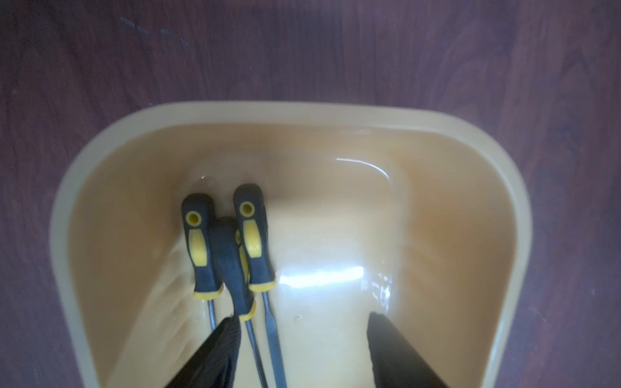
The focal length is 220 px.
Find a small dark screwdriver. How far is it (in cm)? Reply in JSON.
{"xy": [197, 205], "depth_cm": 12.3}
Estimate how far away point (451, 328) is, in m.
0.107
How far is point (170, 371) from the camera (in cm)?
12.8
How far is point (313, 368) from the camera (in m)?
0.168
